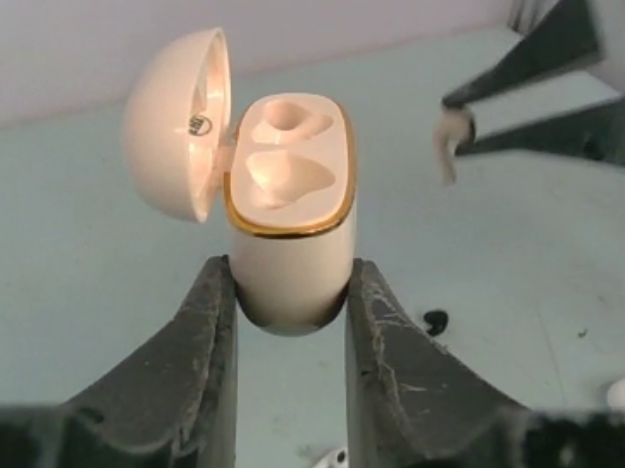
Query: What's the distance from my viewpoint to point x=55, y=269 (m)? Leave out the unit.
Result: 0.559
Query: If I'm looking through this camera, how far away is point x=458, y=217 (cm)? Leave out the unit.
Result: 65.8
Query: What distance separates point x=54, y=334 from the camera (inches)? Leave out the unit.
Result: 20.1
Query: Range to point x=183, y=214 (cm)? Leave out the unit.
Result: 11.8
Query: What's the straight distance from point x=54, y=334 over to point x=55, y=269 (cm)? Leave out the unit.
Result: 6.6
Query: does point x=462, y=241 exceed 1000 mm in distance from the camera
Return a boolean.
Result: False
